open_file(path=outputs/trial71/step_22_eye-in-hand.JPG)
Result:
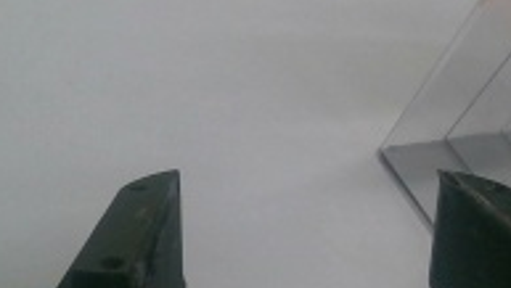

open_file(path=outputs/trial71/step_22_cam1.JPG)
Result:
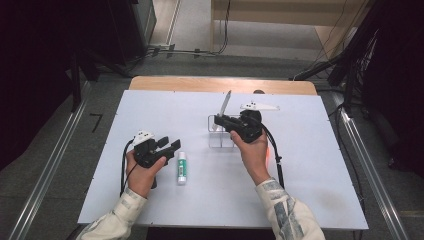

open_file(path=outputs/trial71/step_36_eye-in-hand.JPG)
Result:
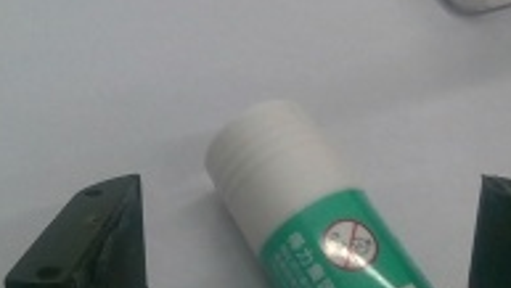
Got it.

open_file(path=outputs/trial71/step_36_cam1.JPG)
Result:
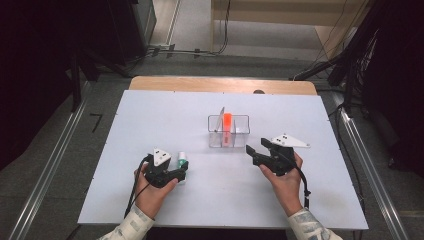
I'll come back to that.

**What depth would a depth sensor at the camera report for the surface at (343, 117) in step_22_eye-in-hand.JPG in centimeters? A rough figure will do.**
25 cm

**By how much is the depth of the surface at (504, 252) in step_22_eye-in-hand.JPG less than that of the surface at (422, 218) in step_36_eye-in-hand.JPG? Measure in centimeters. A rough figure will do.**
7 cm

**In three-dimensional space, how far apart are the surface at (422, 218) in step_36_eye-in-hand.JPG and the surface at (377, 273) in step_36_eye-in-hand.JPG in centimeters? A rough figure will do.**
4 cm

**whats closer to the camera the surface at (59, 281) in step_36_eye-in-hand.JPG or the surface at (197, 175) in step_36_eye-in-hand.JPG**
The surface at (59, 281) in step_36_eye-in-hand.JPG

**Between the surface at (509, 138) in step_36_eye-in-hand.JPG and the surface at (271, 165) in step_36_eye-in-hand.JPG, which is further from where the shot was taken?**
The surface at (509, 138) in step_36_eye-in-hand.JPG

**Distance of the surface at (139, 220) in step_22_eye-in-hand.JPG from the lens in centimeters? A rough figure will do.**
8 cm

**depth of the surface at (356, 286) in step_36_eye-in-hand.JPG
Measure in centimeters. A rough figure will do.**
10 cm

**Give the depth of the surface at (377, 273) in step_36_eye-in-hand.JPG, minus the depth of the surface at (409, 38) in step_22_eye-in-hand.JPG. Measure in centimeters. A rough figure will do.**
-23 cm

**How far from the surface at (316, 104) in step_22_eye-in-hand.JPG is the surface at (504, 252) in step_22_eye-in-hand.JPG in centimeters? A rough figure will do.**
18 cm

